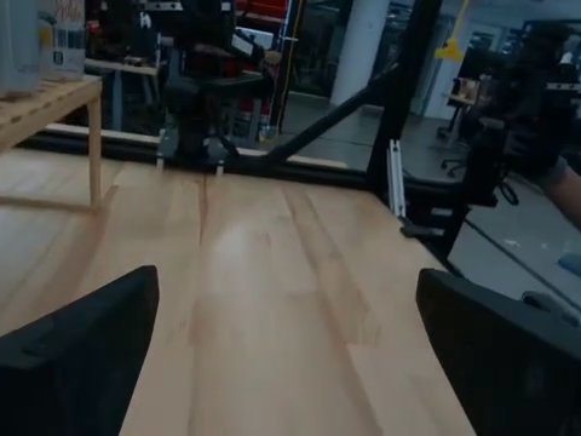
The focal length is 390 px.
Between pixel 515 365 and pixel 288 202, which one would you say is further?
pixel 288 202

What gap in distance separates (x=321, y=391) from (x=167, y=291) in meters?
0.173

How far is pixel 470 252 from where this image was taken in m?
2.893

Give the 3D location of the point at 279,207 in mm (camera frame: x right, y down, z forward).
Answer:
(-20, -16, 630)

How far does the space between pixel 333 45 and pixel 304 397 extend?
16.676ft

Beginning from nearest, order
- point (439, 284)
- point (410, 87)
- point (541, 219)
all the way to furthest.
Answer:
point (439, 284) < point (410, 87) < point (541, 219)

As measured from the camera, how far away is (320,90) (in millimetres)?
5024

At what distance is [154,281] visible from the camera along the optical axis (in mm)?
96

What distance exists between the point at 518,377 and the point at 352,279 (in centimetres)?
40.0

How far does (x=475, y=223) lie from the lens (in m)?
3.484

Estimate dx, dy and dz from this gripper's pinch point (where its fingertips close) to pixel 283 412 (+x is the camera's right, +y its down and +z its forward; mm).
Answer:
(-7, 121, 172)

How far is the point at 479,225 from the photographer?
347.9 centimetres

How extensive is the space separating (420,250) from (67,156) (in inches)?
23.38

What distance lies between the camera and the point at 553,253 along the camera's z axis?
3.223 metres

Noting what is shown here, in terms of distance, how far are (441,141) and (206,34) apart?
5366 mm

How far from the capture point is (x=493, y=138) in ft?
2.596

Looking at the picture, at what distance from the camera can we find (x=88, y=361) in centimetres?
6.4

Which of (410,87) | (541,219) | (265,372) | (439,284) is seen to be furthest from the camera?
(541,219)

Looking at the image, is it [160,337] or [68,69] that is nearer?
[160,337]

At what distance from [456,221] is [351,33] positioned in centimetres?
450.8

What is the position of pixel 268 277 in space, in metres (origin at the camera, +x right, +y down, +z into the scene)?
(-0.026, 0.067, 0.438)

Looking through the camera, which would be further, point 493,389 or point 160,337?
point 160,337

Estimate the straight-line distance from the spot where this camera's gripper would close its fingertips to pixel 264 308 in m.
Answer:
0.287

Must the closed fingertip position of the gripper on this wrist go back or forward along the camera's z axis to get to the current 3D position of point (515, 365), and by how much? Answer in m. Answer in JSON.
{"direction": "back", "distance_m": 0.031}

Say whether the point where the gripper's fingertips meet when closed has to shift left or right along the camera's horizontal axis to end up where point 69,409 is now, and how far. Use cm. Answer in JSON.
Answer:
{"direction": "left", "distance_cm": 3.7}

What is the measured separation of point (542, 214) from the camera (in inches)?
163.09

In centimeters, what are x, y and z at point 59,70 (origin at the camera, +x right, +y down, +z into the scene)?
(-22.3, -14.3, 36.3)
